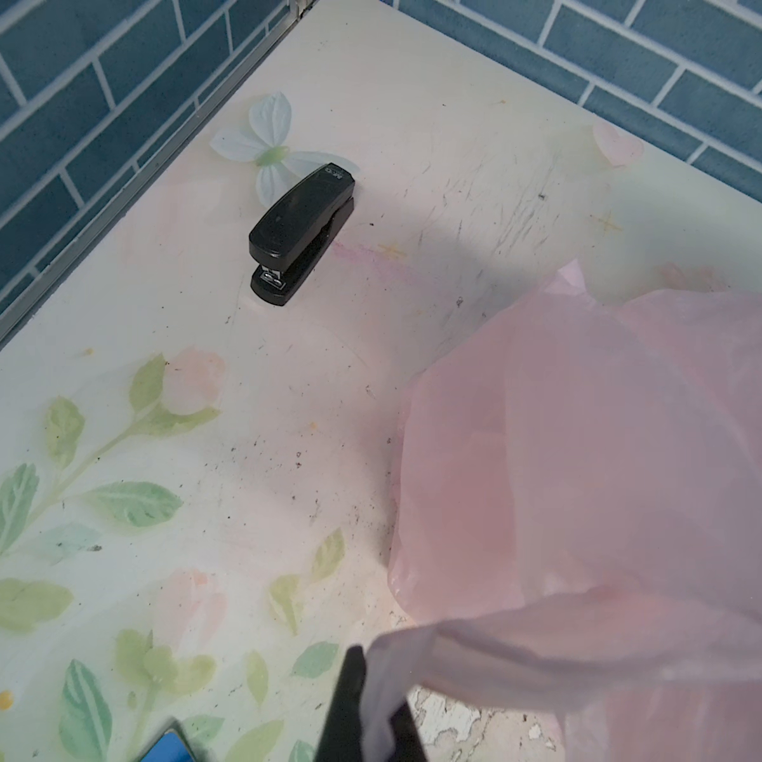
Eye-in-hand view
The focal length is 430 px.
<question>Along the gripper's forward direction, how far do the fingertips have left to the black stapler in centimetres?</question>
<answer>24.2</answer>
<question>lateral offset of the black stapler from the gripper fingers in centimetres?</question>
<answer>left: 4.0</answer>
